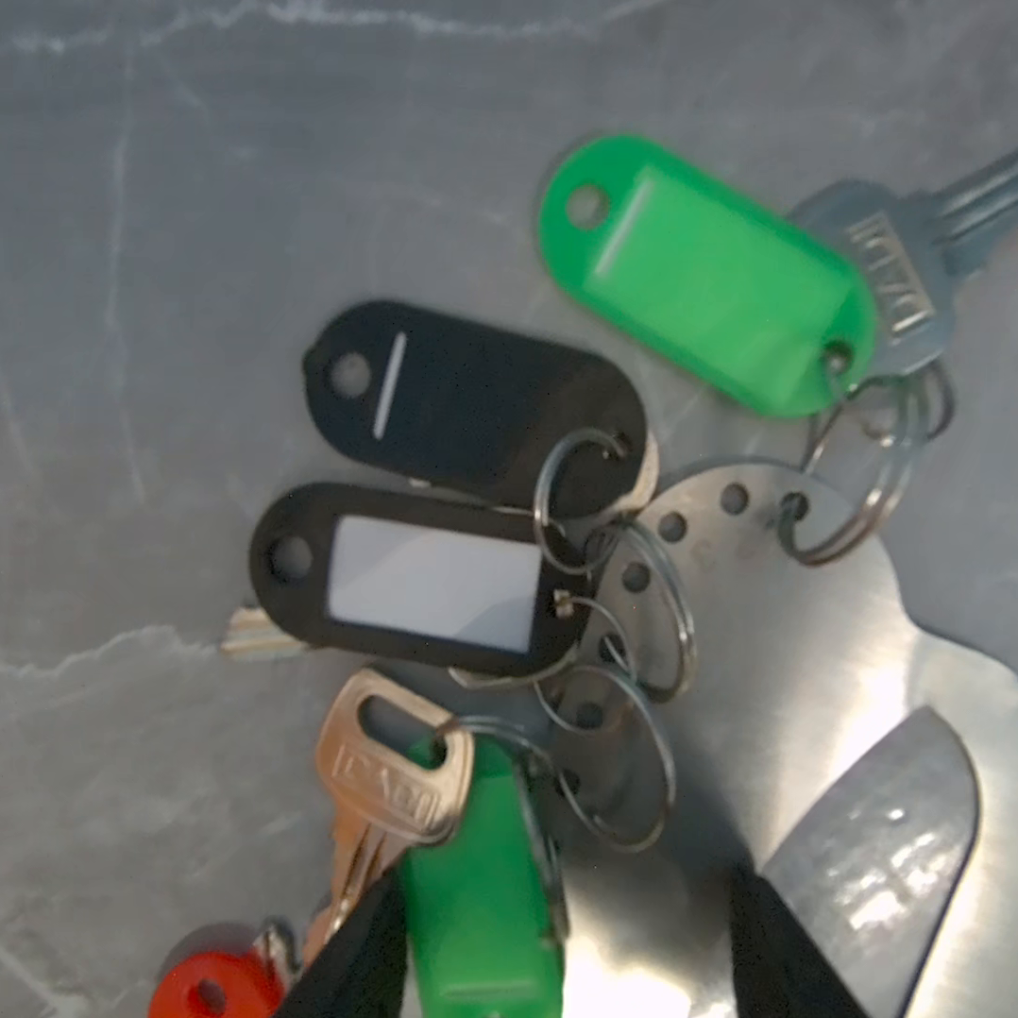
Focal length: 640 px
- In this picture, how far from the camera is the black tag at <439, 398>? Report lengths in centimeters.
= 9.1
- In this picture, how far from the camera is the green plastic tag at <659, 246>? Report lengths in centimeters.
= 8.7
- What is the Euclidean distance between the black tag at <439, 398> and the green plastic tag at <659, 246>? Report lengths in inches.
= 1.4
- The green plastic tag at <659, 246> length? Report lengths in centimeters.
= 5.0
